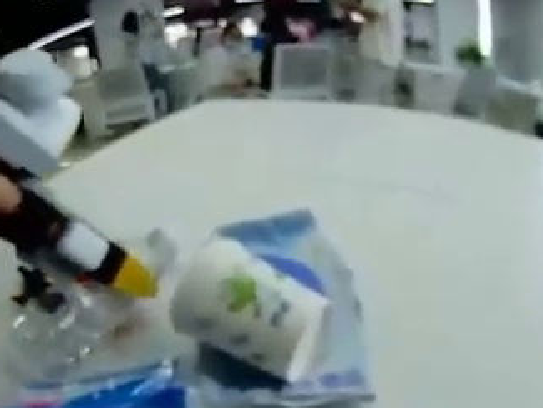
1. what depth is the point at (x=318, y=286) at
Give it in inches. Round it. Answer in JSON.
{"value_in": 11}
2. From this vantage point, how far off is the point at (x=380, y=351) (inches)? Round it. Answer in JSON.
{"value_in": 9}
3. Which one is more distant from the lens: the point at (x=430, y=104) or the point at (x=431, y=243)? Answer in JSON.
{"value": "point at (x=430, y=104)"}
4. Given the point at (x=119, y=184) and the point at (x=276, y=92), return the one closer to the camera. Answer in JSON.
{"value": "point at (x=119, y=184)"}
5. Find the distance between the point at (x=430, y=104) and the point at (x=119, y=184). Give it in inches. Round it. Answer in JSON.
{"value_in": 111}
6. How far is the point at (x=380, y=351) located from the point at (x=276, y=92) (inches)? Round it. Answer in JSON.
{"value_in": 89}
